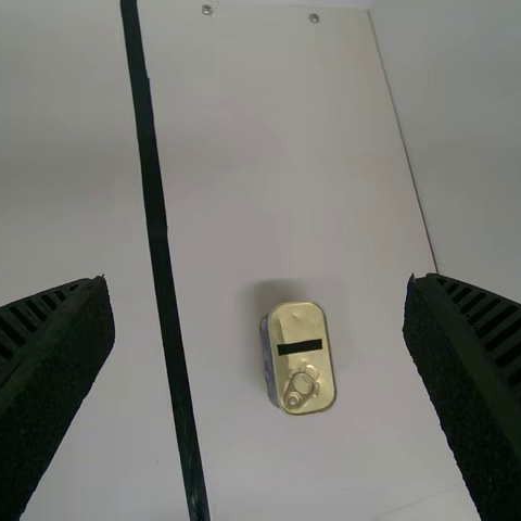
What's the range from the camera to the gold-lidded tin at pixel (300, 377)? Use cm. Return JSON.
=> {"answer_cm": 38.4}
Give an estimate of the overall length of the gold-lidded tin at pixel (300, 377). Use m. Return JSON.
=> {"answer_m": 0.099}
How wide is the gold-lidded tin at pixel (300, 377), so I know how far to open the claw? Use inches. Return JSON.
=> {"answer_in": 2.4}
